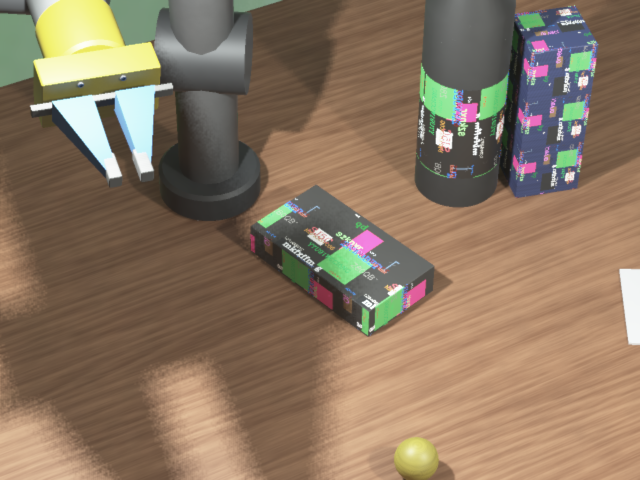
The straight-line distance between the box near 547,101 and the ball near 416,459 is forty-two centimetres.
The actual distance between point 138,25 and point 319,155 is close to one hundred seventy-five centimetres.
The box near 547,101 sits one hundred seventy-eight centimetres from the camera.
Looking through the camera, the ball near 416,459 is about one hundred fifty-six centimetres away.
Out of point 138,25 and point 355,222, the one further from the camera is point 138,25.
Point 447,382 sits one hundred sixty-seven centimetres from the camera.
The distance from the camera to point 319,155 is one hundred ninety-one centimetres.
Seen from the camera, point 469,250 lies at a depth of one hundred eighty centimetres.
